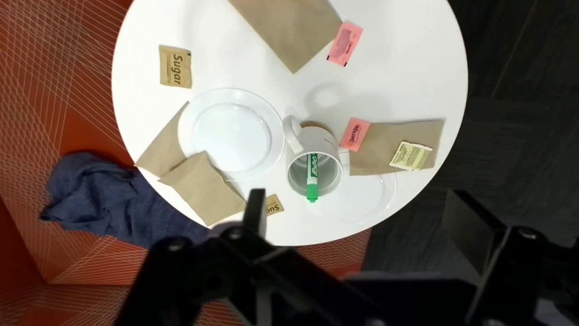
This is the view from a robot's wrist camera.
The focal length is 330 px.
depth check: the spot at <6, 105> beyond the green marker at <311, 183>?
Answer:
Yes
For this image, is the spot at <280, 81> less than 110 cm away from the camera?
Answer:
Yes
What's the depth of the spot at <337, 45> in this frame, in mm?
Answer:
513 mm
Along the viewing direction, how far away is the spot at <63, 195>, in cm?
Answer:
90.9 cm
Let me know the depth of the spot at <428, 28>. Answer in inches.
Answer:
20.0 in
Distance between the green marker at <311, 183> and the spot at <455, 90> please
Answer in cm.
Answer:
29.3 cm
